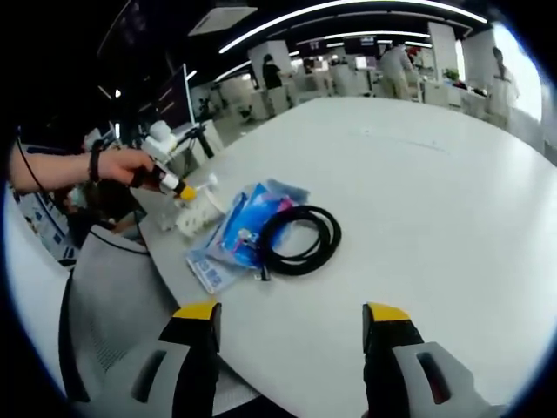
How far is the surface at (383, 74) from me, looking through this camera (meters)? approximately 2.064 m
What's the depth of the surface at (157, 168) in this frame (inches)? approximately 11.4 in
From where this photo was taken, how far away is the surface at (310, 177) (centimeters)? approximately 35.8 cm
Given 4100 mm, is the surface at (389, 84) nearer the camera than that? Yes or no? yes
